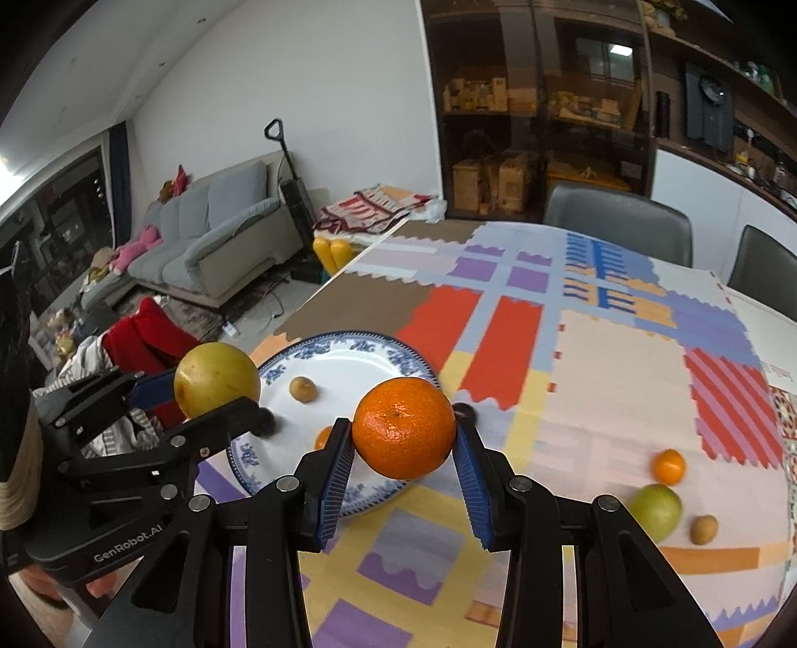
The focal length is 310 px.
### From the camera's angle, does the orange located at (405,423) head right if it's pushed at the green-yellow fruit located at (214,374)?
no

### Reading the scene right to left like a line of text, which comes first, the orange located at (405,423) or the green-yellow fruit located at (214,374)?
the orange

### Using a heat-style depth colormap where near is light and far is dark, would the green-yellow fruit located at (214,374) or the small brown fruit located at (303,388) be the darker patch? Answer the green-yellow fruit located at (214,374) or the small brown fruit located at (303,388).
the small brown fruit

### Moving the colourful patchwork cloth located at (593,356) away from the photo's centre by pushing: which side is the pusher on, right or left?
left

